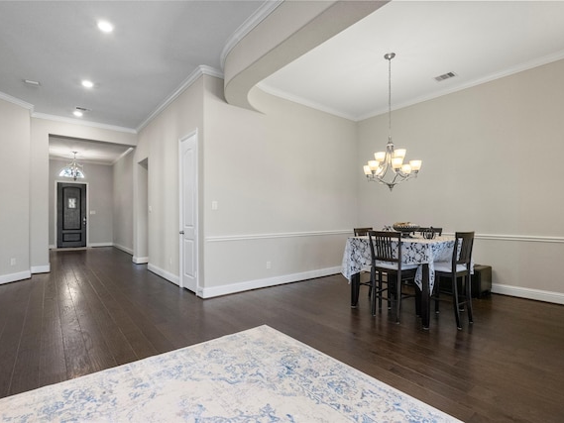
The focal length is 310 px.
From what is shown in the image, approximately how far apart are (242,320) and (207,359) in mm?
916

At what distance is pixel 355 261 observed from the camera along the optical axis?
12.7 ft

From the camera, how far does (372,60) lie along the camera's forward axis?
401 cm

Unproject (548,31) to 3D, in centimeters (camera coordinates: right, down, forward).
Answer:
(294, -199, 346)

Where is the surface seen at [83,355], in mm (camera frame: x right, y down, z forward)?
(-1615, 1169, 2456)

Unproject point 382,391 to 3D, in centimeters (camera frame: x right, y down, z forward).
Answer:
(64, 115, 197)

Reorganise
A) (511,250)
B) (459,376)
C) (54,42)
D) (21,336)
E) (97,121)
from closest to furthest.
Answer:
(459,376), (21,336), (54,42), (511,250), (97,121)

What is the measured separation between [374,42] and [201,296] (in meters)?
3.82

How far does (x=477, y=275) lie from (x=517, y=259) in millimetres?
683

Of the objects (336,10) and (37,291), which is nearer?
(336,10)

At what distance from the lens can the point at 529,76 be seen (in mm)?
4203

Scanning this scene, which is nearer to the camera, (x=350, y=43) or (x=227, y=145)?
(x=350, y=43)

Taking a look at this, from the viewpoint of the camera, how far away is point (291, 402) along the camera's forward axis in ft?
6.09

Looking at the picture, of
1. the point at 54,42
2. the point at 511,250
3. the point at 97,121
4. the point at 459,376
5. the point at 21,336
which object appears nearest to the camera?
the point at 459,376

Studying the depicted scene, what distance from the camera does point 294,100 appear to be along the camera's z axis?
5.27m

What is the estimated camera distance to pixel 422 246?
3218mm

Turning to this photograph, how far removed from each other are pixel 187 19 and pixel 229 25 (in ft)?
1.36

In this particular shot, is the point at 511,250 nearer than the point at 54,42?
No

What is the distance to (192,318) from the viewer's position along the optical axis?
11.0ft

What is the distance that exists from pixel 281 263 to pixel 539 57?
4.48 m

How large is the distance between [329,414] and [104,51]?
14.0 feet

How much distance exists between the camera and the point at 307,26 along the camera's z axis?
100 inches

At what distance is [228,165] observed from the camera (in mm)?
4400
